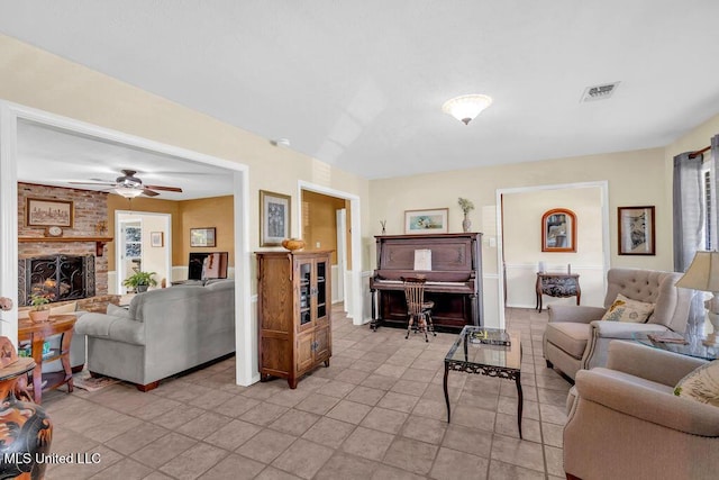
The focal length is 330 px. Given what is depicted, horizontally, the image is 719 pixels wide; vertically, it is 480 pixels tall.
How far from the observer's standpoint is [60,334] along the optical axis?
309 centimetres

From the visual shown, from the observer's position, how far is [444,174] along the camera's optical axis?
531 centimetres

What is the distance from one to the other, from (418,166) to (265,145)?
94.9 inches

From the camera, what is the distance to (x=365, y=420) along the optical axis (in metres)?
2.50

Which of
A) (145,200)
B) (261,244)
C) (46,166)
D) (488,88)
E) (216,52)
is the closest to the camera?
(216,52)

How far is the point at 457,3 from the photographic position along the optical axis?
5.13 ft

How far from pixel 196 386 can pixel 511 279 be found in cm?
579

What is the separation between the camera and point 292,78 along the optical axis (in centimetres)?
226

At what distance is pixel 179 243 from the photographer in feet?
25.6

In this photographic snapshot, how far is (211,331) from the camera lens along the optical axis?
3734mm

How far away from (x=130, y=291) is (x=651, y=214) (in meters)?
9.21

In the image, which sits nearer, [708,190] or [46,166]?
[708,190]

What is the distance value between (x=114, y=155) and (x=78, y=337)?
2.15 metres

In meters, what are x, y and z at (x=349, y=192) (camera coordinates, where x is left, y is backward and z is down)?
(0.15, -5.26, -0.76)

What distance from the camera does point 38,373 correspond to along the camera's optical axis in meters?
2.71

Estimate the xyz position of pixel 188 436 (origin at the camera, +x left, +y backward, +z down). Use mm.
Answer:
(1218, -2330, 1398)

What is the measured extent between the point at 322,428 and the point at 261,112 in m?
2.60

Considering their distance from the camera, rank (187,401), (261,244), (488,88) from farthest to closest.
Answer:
(261,244) → (187,401) → (488,88)

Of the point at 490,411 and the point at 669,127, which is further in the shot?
the point at 669,127

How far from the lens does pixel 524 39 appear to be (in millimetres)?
1850

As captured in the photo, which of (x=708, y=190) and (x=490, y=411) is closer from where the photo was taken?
(x=490, y=411)

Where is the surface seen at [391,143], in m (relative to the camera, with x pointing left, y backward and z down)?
(-0.37, -3.76, -1.11)

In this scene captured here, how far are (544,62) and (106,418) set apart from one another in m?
4.10
